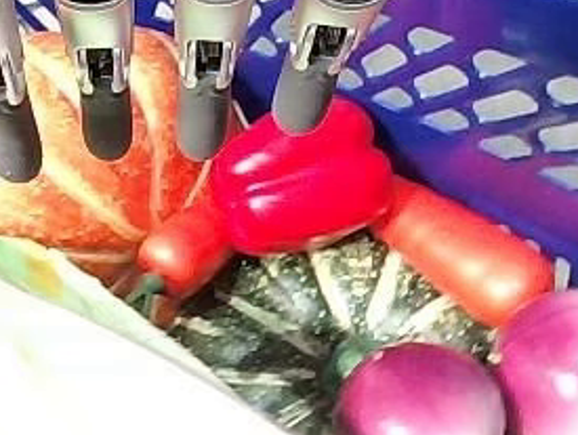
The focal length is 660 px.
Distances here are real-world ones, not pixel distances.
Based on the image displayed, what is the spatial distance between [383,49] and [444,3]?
5.1cm

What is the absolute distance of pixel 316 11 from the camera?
0.14m

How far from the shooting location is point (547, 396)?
0.29 m

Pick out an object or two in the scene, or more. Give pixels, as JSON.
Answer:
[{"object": "green squash", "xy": [328, 307]}, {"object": "red pepper", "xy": [297, 181]}, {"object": "carrot", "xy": [465, 244]}]

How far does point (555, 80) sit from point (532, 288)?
11.6 cm

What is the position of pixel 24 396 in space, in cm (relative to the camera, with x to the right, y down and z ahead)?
(-10.0, 6.7, 23.3)

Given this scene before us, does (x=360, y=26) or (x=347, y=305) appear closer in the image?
(x=360, y=26)

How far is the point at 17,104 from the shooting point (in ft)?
0.46

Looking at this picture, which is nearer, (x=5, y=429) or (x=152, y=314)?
(x=5, y=429)

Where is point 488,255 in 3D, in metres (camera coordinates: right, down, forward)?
(0.094, 0.020, 0.352)

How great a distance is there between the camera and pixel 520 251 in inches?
13.78

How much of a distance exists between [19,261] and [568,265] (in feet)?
0.86

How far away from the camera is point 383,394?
28.0cm

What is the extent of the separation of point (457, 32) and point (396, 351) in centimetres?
12.7

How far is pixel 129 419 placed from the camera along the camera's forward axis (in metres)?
0.23

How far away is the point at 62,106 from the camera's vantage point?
33.8cm

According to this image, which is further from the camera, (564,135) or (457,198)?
(457,198)

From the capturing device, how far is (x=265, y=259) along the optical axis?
39.4 cm
